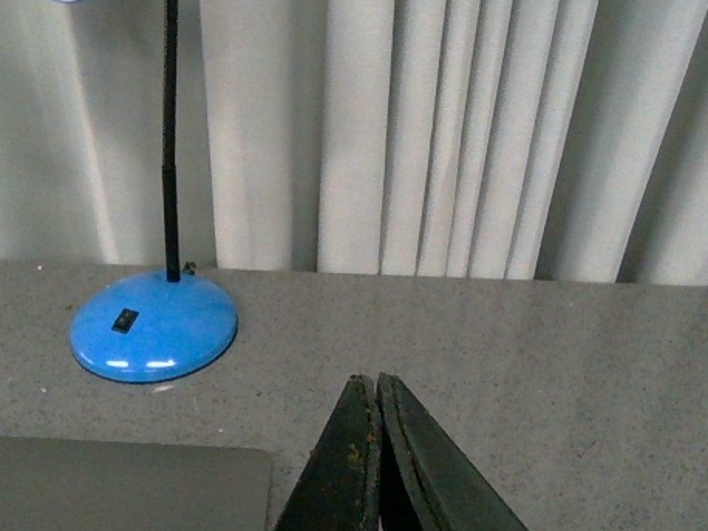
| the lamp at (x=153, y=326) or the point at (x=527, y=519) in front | the point at (x=527, y=519) |
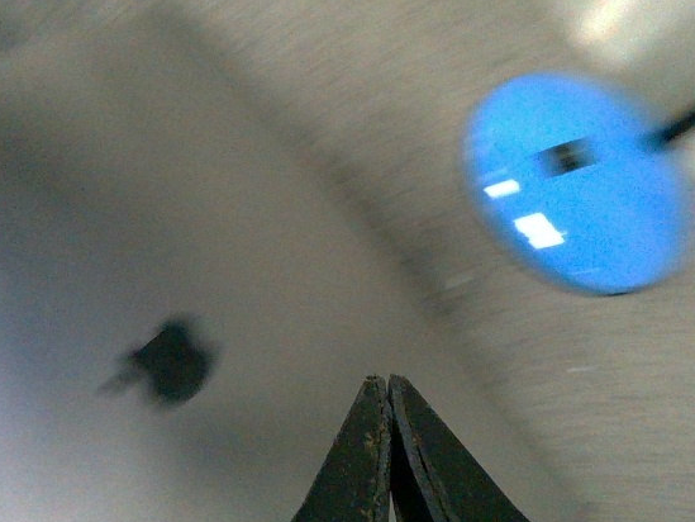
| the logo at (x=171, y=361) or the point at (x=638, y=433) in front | the logo at (x=171, y=361) |
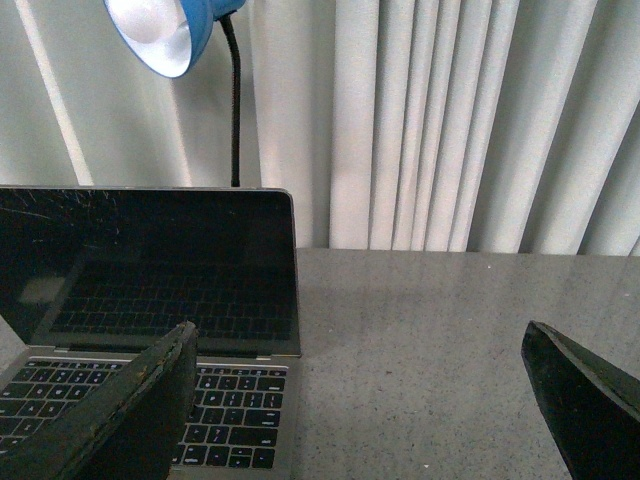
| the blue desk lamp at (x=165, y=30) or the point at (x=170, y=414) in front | the point at (x=170, y=414) |
